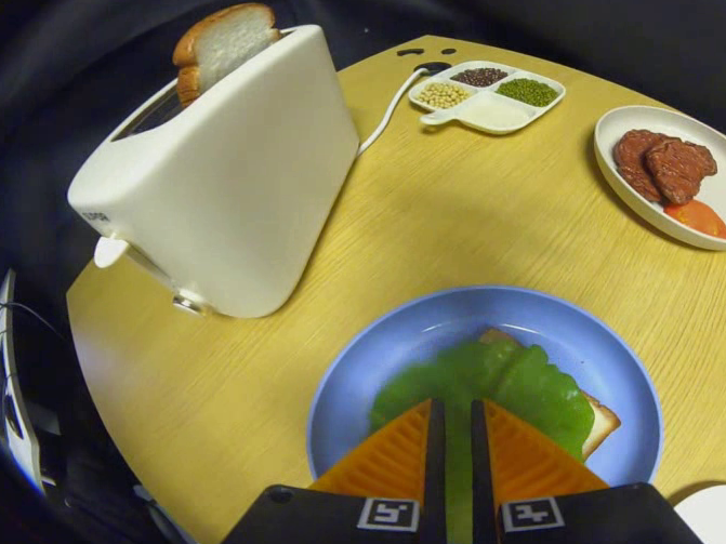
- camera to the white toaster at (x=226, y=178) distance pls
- 18.6 cm
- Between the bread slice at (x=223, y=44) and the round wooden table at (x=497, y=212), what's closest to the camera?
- the bread slice
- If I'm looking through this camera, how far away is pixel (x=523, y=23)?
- 40.3 cm
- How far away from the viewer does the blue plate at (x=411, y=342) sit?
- 21.8 cm
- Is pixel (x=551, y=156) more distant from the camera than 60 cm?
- no
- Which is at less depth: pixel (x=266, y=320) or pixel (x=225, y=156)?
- pixel (x=225, y=156)
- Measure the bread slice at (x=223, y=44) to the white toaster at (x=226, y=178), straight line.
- 10.2 cm
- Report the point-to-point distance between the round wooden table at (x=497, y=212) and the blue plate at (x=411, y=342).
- 14.1 cm
